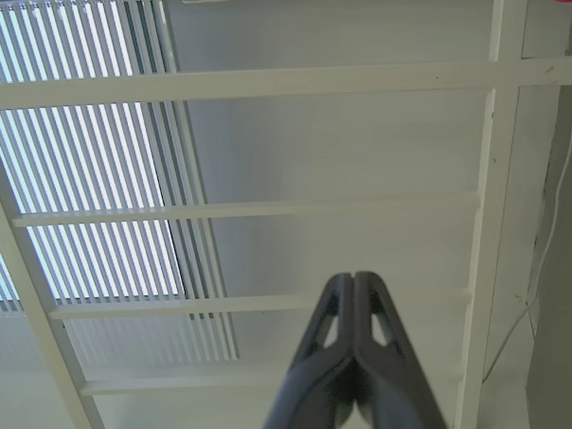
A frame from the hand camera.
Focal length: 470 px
How far is the spot at (x=168, y=89) from where the picture was taken? Answer in metres. Format: JSON
Answer: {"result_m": 0.712}
What distance is the spot at (x=94, y=286) from the camera at? Answer in metres. Format: JSON
Answer: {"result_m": 1.071}
If I'm looking through this camera, how far away is the spot at (x=204, y=10)? Answer in metres. Format: JSON
Answer: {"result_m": 0.906}
